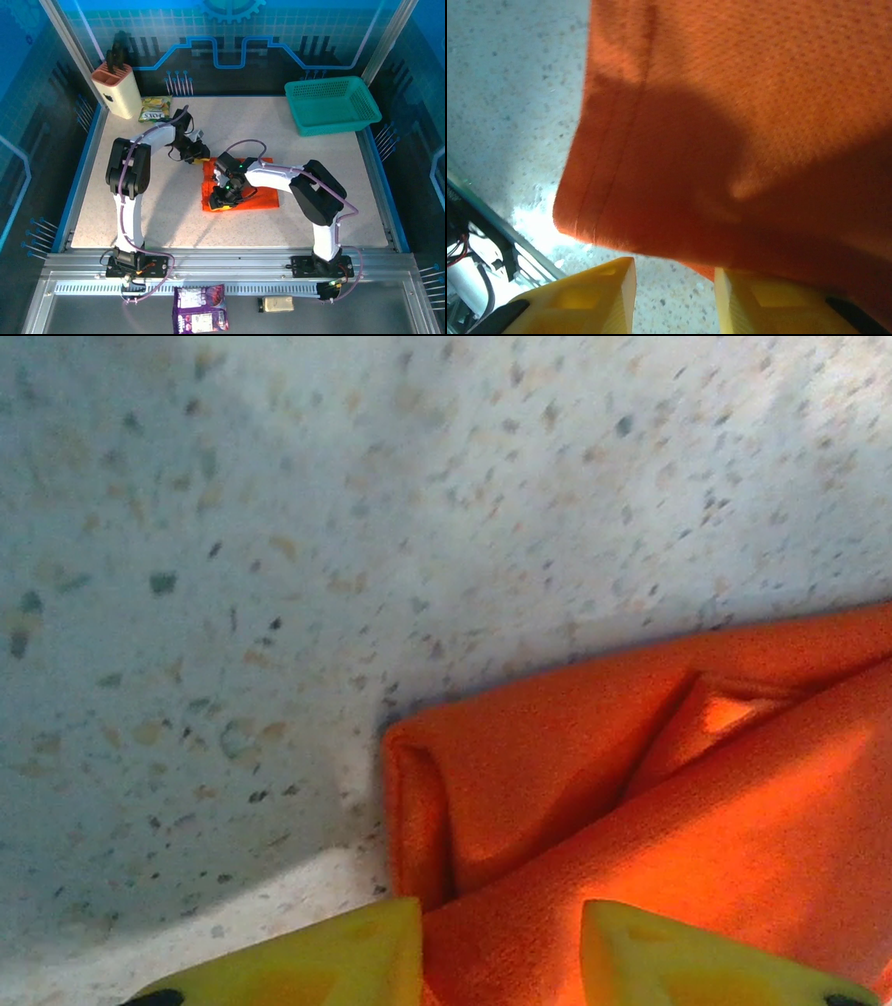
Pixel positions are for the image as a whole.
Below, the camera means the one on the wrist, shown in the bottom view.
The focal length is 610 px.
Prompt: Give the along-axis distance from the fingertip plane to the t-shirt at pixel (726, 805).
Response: About 3.7 cm.

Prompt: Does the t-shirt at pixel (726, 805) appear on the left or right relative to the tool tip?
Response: Right.

